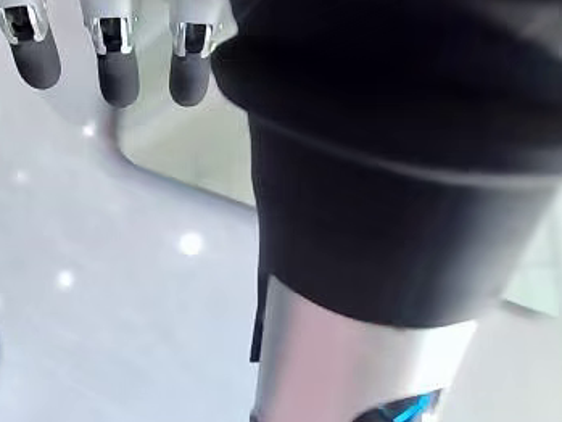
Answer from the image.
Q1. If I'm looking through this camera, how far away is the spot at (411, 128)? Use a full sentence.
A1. From the viewpoint of this photo, the spot at (411, 128) is 4.6 centimeters away.

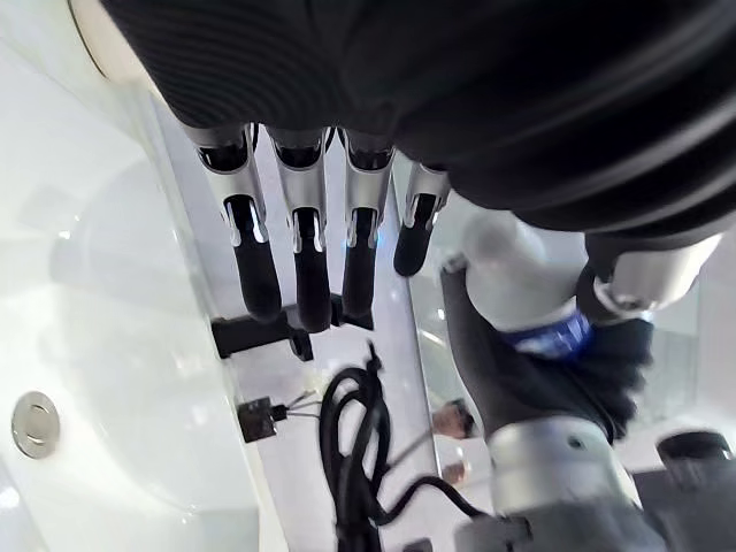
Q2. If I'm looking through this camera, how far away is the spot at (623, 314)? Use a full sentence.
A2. From the viewpoint of this photo, the spot at (623, 314) is 14.8 centimeters away.

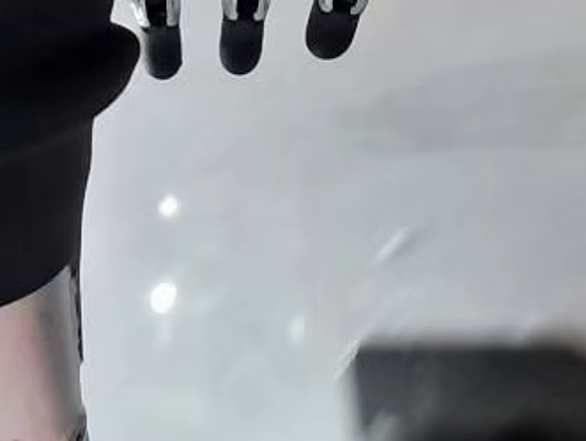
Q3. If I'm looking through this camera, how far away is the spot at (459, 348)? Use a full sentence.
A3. From the viewpoint of this photo, the spot at (459, 348) is 17.3 centimeters away.

